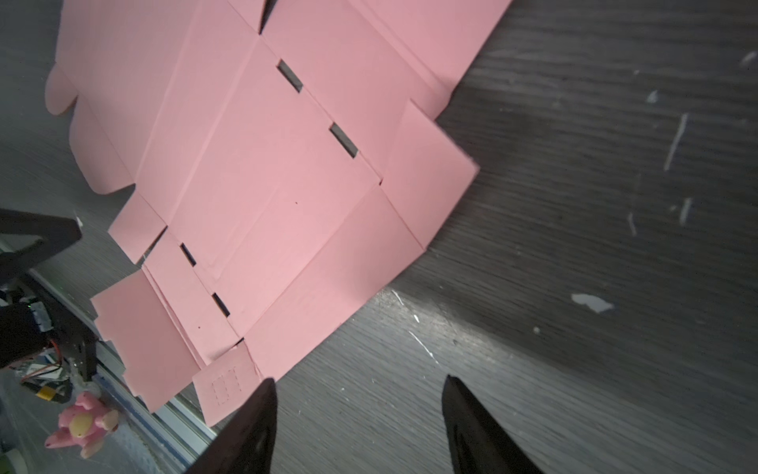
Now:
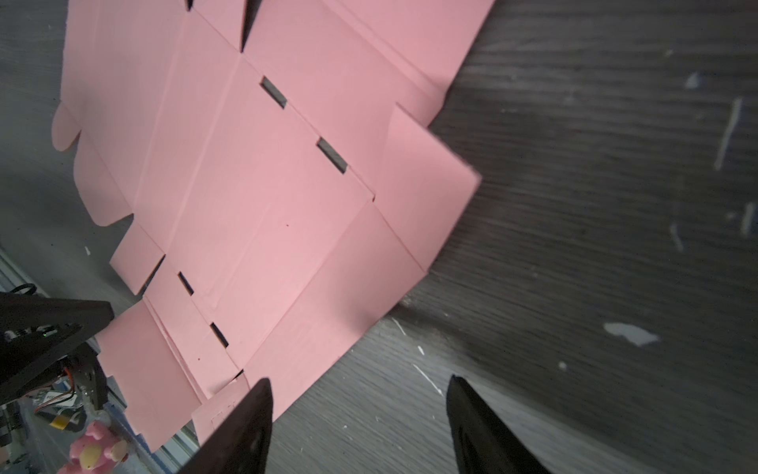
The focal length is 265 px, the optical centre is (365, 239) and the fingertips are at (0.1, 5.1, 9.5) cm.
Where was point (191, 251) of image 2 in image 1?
[195, 223]
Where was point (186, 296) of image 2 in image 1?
[188, 266]
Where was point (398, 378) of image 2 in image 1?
[394, 343]
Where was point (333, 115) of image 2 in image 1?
[348, 103]
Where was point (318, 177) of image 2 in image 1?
[329, 160]
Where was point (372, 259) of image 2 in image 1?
[377, 235]
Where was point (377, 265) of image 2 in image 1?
[381, 241]
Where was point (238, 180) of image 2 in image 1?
[251, 158]
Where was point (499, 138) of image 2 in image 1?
[496, 134]
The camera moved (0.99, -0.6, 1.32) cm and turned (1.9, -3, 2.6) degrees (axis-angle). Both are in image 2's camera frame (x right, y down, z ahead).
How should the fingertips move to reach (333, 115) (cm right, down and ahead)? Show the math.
Match in image 1: (348, 103)
Lens distortion: small
Without the rotation = (348, 103) rotated by (-1.9, 3, -2.6) degrees = (356, 115)
Parallax in x = 356 - 333 = 23 px
Pixels from centre = 356 - 365 = -9 px
Depth = (focal length * move right - pixels from centre * move ahead) / parallax = (265 * 0.99 - (-9) * 1.32) / 23 = (262.35 - (-11.88)) / 23 = 274.23 / 23 = 11.9 cm
Right of the camera ≈ -1.4 cm
Down from the camera ≈ -5.2 cm
From the fingertips = (right, down, depth) - fingertips = (-1.4, -5.2, 11.9) - (0.1, 5.1, 9.5) = (-1.5, -10.3, 2.4) cm
Between the fingers? no
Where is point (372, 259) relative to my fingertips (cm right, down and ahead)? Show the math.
Match in image 1: (377, 235)
Lens distortion: small
Without the rotation = (377, 235) rotated by (-1.9, 3, -2.6) degrees = (391, 243)
Parallax in x = 391 - 372 = 19 px
Pixels from centre = 391 - 365 = 26 px
Depth = (focal length * move right - pixels from centre * move ahead) / parallax = (265 * 0.99 - 26 * 1.32) / 19 = (262.35 - 34.32) / 19 = 228.03 / 19 = 12.0 cm
Right of the camera = (x - centre x) * depth / focal length = (372 - 365) * 12.0 / 265 = 0.3 cm
Down from the camera = (y - centre y) * depth / focal length = (259 - 239) * 12.0 / 265 = 0.9 cm
From the fingertips = (right, down, depth) - fingertips = (0.3, 0.9, 12.0) - (0.1, 5.1, 9.5) = (0.2, -4.2, 2.5) cm
Between the fingers? no
